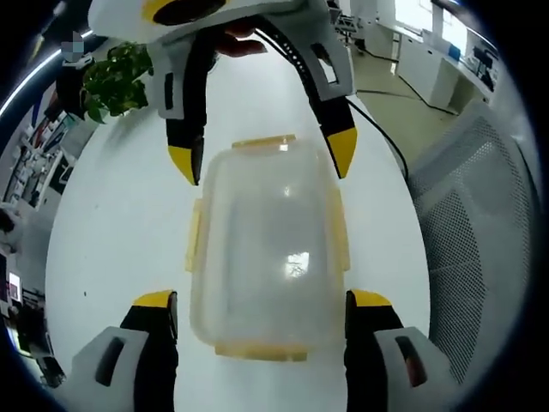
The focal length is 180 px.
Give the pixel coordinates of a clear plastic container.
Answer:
(270,249)

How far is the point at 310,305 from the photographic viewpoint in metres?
0.162

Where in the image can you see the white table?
[111,223]

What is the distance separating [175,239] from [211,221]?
0.059 meters

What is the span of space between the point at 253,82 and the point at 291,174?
29.3cm

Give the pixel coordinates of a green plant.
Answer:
(116,77)

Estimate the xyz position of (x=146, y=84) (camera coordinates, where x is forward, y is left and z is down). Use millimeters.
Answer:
(349, 371, -369)

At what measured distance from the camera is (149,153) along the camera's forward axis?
319 millimetres

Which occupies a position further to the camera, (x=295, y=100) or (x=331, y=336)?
(x=295, y=100)

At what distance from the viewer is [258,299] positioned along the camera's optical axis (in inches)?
6.81

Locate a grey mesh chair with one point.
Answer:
(480, 215)

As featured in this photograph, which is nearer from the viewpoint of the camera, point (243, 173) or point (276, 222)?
point (276, 222)

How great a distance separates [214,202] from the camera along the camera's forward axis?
232 mm

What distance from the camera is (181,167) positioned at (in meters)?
0.131

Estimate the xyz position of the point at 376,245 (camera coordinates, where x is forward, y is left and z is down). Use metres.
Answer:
(0.173, -0.116, 0.040)

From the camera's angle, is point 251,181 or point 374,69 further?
point 374,69

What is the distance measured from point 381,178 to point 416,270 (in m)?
0.125

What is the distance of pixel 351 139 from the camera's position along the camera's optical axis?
10.6 cm

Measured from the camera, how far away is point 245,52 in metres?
0.096

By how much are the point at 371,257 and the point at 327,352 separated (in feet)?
0.367

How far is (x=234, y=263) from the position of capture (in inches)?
7.65
